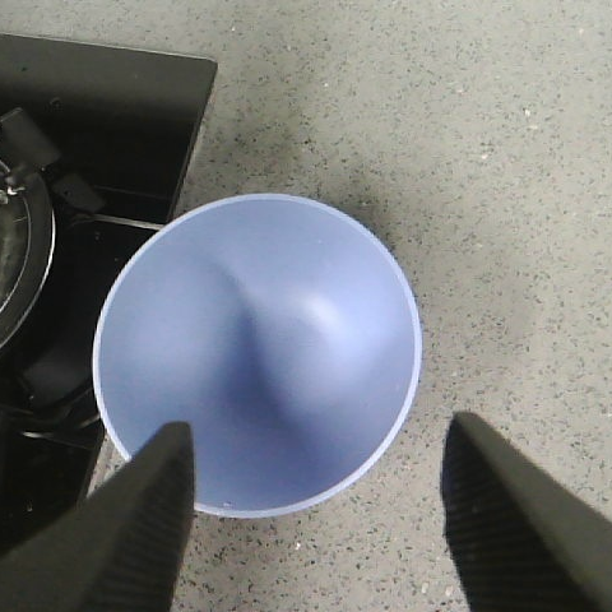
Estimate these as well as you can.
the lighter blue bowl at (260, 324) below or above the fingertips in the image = above
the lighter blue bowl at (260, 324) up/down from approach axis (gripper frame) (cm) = 6.9 down
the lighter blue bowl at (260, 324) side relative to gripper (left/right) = left
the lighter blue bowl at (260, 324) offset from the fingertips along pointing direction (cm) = 22.3
